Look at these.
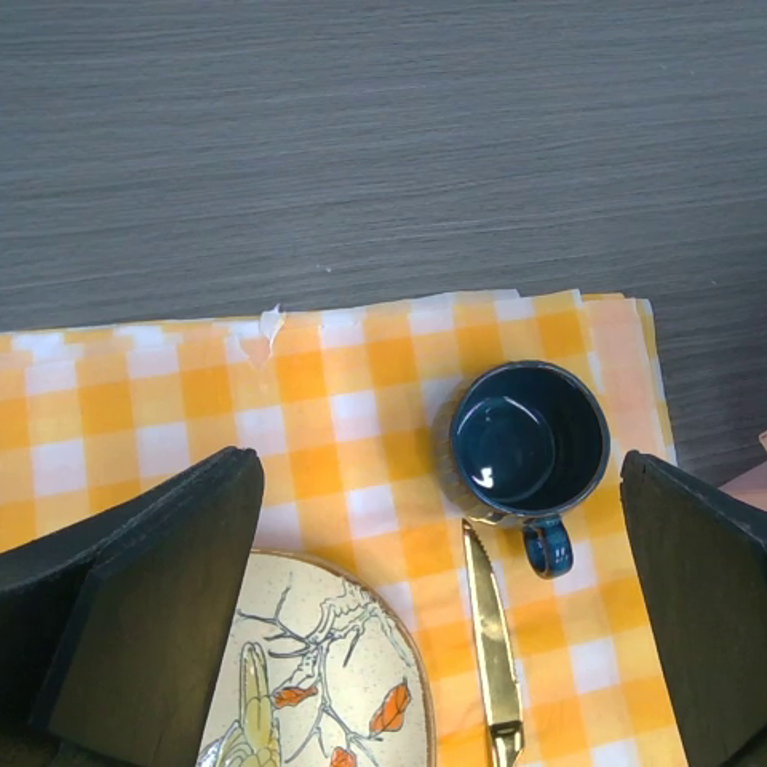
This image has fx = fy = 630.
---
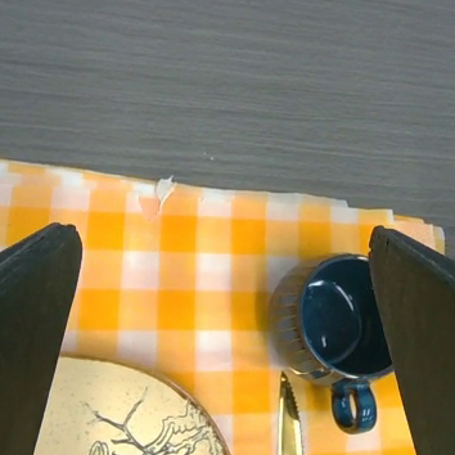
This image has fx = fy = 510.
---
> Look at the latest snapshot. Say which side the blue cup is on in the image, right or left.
Right.
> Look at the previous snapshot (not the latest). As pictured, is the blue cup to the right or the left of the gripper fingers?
Right.
